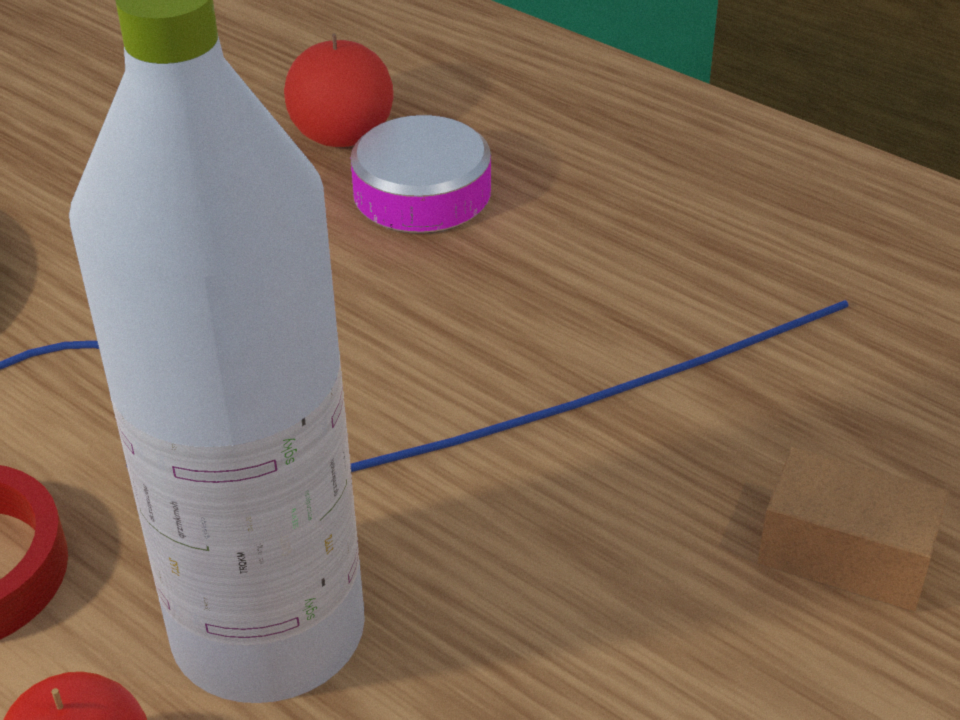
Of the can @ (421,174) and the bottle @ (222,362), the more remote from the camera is the can.
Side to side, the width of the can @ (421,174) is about 3.2 in.
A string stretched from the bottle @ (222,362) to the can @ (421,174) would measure 15.2 in.
